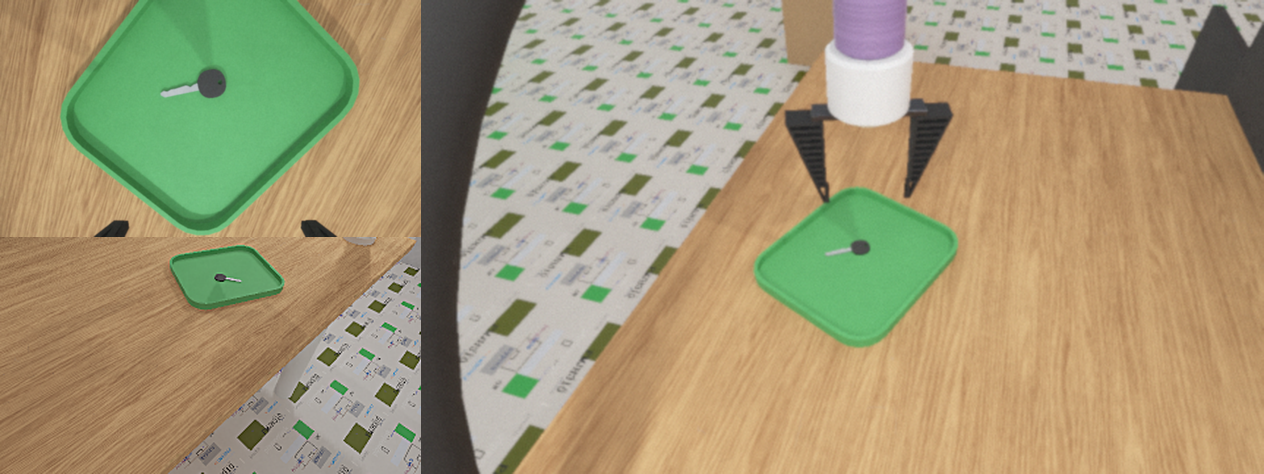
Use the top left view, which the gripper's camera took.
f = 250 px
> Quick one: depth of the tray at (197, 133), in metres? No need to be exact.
0.23 m.
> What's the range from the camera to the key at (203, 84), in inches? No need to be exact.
8 in.
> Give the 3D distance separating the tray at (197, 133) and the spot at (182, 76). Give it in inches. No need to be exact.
2 in.
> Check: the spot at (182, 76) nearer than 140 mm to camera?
No.
